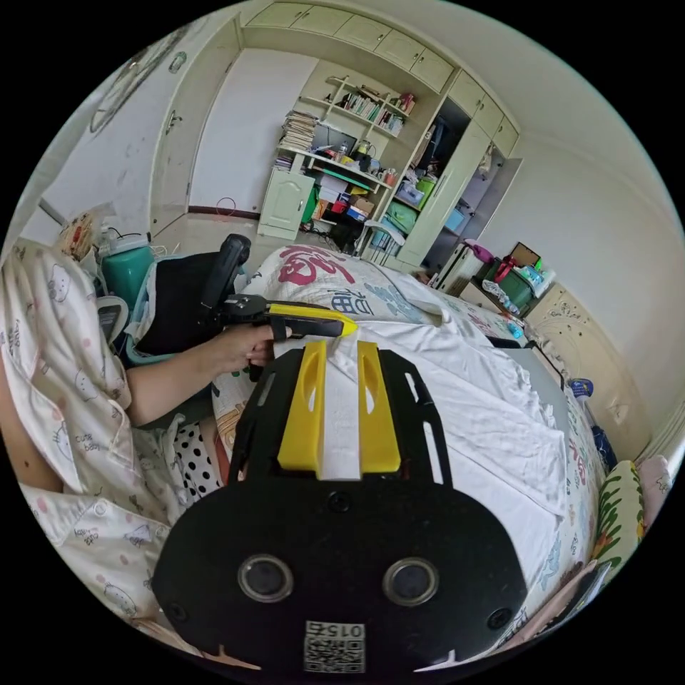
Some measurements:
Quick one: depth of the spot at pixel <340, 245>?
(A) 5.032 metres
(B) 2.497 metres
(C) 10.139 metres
B
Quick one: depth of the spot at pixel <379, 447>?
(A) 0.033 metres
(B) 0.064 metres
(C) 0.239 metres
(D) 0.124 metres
B
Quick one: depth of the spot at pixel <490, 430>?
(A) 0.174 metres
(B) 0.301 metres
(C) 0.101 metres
B
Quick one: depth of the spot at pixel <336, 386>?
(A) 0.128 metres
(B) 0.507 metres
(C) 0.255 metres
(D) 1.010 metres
C
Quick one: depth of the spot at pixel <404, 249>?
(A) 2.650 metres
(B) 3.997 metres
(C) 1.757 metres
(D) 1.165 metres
A
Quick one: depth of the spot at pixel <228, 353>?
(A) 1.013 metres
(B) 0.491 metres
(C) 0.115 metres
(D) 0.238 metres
D
